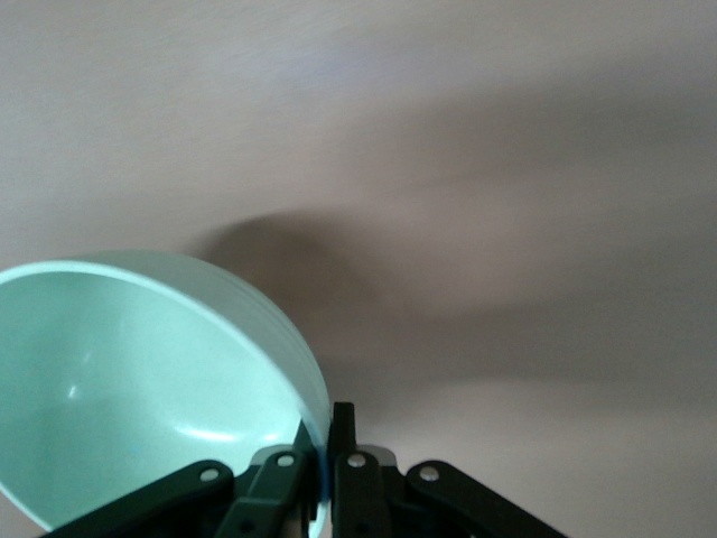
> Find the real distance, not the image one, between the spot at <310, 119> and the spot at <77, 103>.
10.5 cm
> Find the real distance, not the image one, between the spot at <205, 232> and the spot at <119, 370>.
6.9 cm
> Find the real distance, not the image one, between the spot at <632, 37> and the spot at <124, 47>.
18.6 cm
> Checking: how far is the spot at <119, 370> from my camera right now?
18.0 cm
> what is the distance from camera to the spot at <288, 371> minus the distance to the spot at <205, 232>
-7.7 cm
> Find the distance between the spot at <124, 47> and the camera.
17.2 cm
